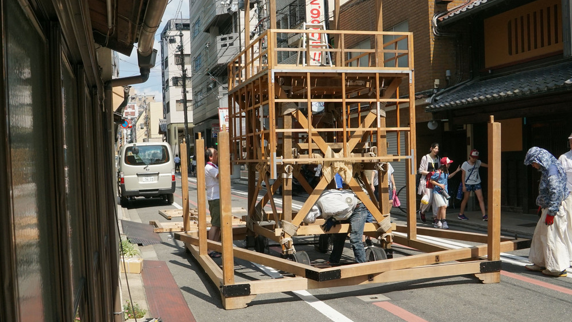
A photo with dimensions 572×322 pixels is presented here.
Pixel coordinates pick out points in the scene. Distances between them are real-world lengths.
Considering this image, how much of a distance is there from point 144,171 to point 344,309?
13.0 meters

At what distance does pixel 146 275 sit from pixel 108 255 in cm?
281

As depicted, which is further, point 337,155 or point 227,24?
point 227,24

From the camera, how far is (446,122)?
1637 centimetres

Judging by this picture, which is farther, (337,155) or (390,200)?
(390,200)

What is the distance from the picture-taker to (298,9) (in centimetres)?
2666

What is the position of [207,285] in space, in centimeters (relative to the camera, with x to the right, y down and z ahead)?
(-110, 175, 730)

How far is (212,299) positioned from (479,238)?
12.9ft

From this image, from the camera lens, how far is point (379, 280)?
20.5ft

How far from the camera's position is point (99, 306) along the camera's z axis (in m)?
3.57

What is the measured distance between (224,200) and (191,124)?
200 ft

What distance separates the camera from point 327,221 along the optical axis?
23.5ft

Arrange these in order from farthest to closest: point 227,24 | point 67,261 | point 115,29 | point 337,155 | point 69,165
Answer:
point 227,24 > point 337,155 > point 115,29 > point 69,165 > point 67,261

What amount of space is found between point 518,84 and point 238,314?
966cm

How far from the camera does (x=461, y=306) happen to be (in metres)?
5.89

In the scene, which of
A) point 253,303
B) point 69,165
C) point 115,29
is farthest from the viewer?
point 253,303

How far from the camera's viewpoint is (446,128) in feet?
53.7

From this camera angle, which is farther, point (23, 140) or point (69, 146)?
point (69, 146)

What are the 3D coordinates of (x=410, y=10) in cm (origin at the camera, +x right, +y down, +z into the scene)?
(404, -486, 1684)

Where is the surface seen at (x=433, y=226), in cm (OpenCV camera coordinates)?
(352, 155, 1239)

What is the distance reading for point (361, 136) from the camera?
768 centimetres

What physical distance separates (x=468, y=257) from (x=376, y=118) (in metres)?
2.29

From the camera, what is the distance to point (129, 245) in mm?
8366
